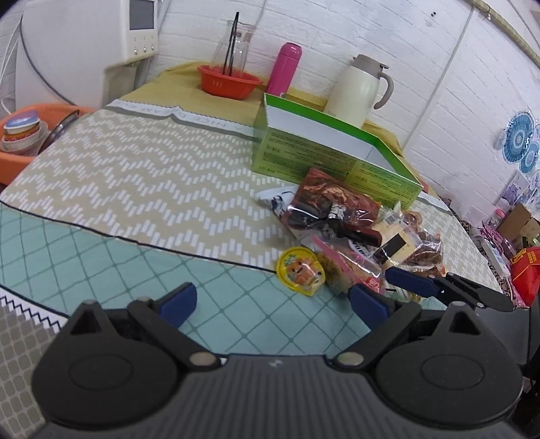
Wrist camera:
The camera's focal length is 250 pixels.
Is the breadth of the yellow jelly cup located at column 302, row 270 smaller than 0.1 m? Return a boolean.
true

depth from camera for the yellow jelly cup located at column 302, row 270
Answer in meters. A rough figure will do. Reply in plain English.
Looking through the camera, the yellow jelly cup located at column 302, row 270 is about 0.22 m away.

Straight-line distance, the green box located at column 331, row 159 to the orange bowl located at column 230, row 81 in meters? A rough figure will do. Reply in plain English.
The green box located at column 331, row 159 and the orange bowl located at column 230, row 81 sit about 0.39 m from each other.

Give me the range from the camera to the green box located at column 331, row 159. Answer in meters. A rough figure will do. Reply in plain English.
The camera is separated from the green box located at column 331, row 159 by 0.33 m.

